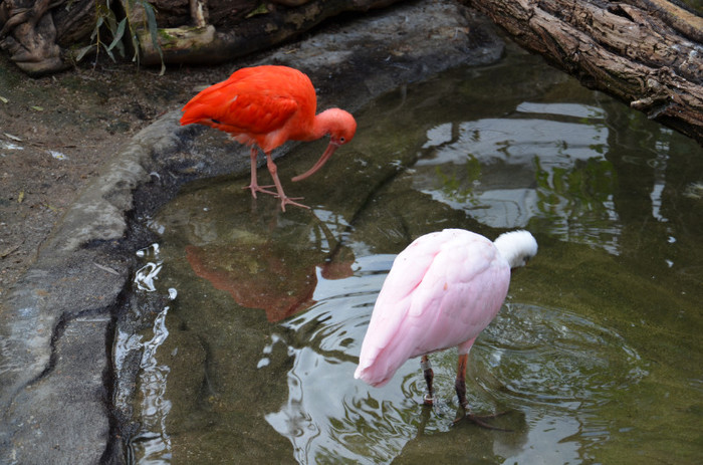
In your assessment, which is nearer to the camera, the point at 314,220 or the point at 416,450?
the point at 416,450

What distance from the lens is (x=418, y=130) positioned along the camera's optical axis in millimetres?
5074

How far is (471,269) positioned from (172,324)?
53.3 inches

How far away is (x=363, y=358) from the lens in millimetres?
2561

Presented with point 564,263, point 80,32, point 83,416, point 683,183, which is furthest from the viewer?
point 80,32

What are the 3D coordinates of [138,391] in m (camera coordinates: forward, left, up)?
(2.86, 0.83, -0.62)

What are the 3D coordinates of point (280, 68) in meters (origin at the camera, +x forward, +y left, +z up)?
(4.36, 0.42, 0.97)

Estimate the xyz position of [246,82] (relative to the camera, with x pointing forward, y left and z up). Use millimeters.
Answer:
(4176, 596, 850)

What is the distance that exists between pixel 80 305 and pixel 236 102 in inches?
60.8

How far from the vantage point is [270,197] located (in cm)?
438

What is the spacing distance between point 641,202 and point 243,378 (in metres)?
2.59

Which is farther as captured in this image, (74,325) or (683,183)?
(683,183)

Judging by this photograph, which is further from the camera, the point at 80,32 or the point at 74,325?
the point at 80,32

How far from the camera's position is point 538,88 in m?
5.66

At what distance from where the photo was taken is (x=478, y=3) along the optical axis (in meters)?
4.52

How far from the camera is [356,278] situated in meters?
3.63

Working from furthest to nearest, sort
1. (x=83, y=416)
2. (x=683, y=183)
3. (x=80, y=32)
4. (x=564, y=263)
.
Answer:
(x=80, y=32)
(x=683, y=183)
(x=564, y=263)
(x=83, y=416)

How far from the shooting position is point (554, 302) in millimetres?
3434

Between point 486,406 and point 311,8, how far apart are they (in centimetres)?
399

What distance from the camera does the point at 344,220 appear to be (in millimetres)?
4125

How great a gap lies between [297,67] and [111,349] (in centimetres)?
308

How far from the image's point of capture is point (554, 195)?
4.34 m

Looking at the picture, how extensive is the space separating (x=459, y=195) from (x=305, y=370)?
1.75m
